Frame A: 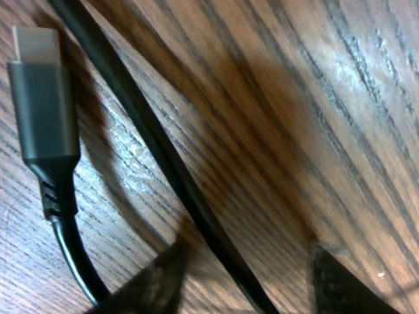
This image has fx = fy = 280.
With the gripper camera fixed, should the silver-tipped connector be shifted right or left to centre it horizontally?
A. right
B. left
A. right
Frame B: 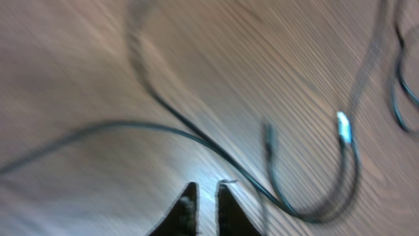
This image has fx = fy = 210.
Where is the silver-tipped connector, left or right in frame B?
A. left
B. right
B. right
